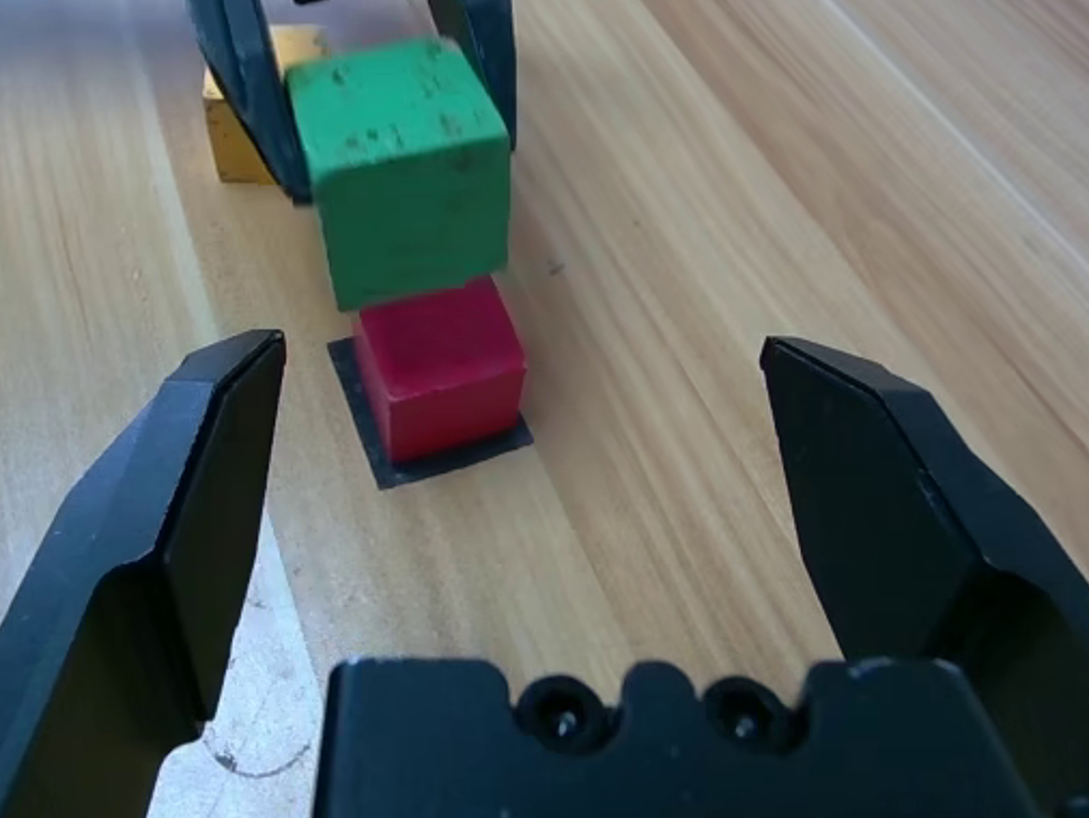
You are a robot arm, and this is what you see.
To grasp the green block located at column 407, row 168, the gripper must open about 1.6 inches.
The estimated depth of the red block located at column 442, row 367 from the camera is 9.0 inches.
